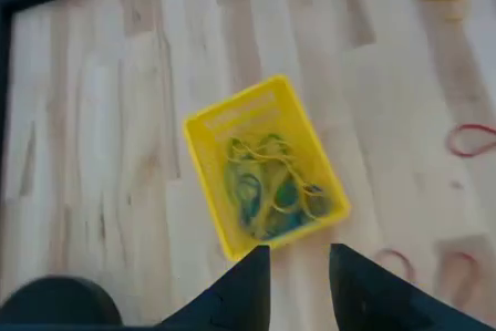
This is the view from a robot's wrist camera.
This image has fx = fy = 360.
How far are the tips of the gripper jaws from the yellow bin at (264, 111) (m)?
Around 0.291m to the yellow bin.

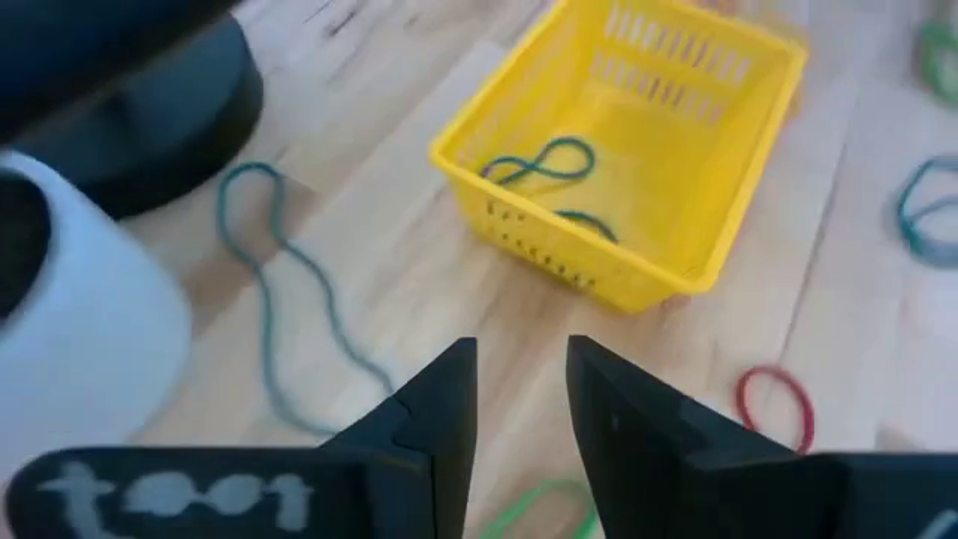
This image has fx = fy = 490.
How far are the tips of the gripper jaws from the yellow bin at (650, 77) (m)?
Around 0.221m to the yellow bin.

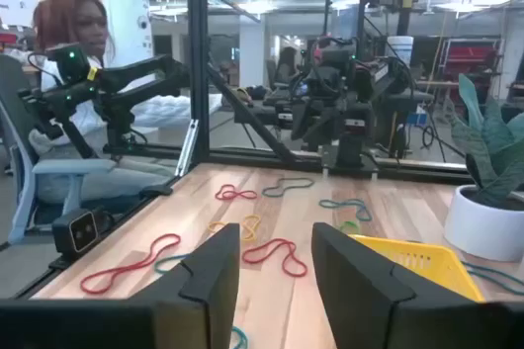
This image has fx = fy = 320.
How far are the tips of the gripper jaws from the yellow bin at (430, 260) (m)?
Around 0.307m to the yellow bin.

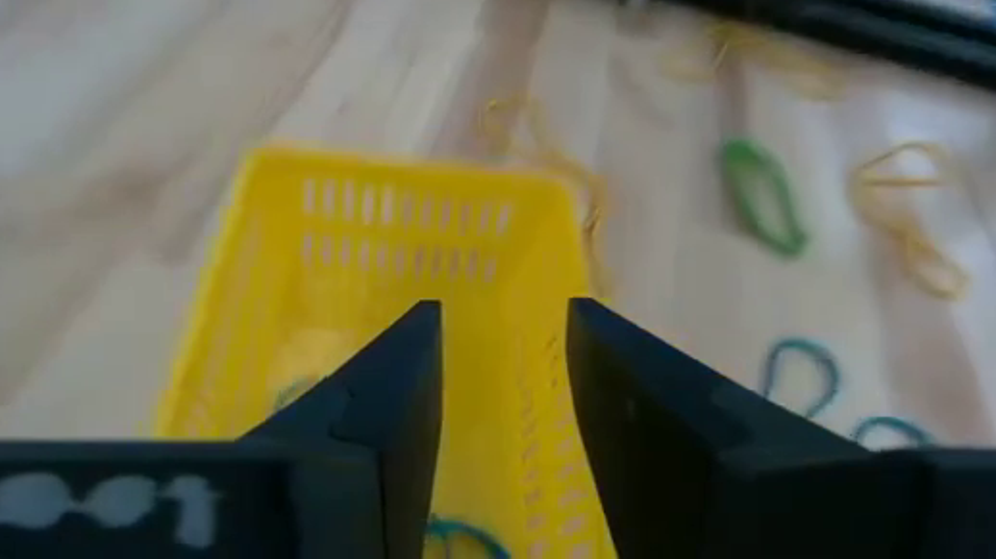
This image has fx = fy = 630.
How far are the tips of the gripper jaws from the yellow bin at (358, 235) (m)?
Around 0.136m to the yellow bin.

